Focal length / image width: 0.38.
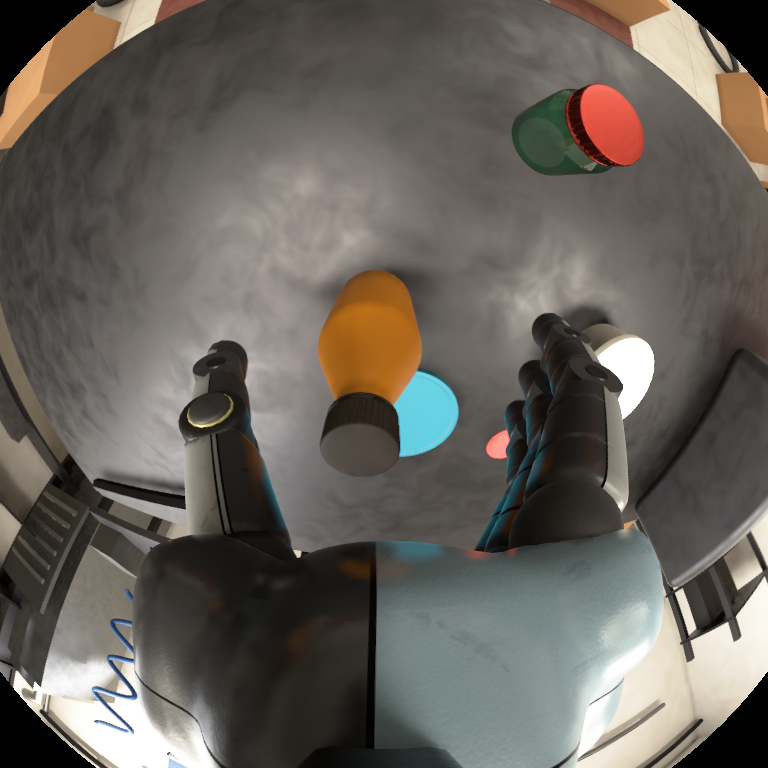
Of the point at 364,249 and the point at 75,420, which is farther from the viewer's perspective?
the point at 75,420

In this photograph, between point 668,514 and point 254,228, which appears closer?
point 254,228

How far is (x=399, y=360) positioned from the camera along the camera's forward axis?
0.147 m

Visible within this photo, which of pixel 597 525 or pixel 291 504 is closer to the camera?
pixel 597 525

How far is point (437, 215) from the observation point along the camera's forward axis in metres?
0.213

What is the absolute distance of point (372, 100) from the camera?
15.4 cm

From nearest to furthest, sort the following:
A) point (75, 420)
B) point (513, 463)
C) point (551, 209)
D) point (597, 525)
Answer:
point (597, 525), point (513, 463), point (551, 209), point (75, 420)

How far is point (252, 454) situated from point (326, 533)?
19.90 inches

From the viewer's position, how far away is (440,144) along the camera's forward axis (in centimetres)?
17.7

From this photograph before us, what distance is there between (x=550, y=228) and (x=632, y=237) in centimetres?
11.5

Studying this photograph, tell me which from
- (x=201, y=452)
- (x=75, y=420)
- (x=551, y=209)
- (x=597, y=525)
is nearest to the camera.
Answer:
(x=597, y=525)

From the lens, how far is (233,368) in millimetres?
125

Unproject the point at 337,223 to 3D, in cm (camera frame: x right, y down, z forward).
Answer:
(-3.9, -13.6, 21.8)

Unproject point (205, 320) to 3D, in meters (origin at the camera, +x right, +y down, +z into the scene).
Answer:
(-0.192, -0.068, 0.265)

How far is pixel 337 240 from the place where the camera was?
226 mm

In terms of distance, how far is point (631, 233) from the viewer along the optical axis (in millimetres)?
199

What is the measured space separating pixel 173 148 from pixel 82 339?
32.3 cm

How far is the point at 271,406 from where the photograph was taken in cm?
32.9

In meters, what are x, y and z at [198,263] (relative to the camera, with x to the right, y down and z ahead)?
(-0.185, -0.120, 0.229)

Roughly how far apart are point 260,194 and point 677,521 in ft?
2.985

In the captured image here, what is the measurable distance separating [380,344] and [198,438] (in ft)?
0.309

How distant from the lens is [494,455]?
1.225ft

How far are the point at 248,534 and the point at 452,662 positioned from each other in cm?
6.1
